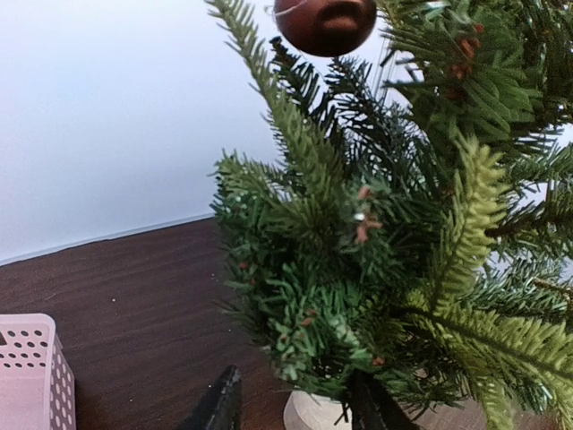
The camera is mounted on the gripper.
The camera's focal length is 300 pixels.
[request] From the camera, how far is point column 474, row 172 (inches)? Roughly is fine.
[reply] Roughly 3 inches from the viewpoint.
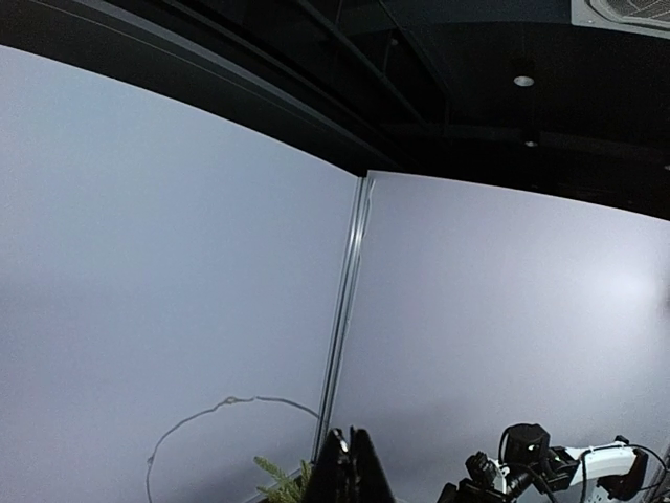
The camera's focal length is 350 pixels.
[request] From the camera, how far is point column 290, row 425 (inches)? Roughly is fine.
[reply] Roughly 37 inches from the viewpoint.
